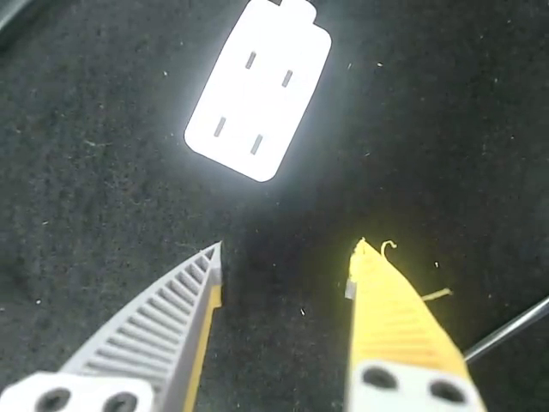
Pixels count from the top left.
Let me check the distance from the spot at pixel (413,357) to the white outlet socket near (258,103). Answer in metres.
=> 0.075m.
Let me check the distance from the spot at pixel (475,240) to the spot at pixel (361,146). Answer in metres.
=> 0.054m.
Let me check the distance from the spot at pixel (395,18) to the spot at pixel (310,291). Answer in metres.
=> 0.098m.
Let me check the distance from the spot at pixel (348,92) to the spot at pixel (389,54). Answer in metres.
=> 0.019m.
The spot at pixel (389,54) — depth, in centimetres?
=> 13.3cm.
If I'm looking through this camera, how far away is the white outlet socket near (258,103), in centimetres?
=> 11.2cm.
